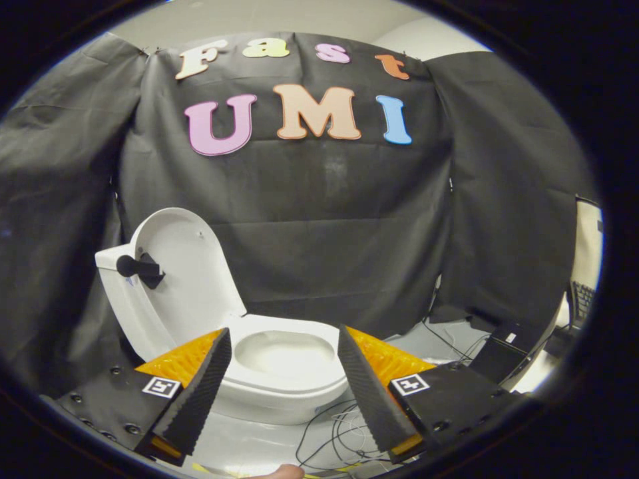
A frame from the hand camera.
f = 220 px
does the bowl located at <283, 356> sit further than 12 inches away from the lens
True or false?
True
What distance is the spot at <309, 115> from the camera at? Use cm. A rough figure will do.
Estimated at 73 centimetres.
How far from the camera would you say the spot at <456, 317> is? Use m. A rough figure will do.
1.05 metres, roughly.
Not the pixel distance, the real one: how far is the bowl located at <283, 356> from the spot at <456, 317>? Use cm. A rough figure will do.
Looks like 108 centimetres.
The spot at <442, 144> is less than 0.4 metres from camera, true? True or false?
False
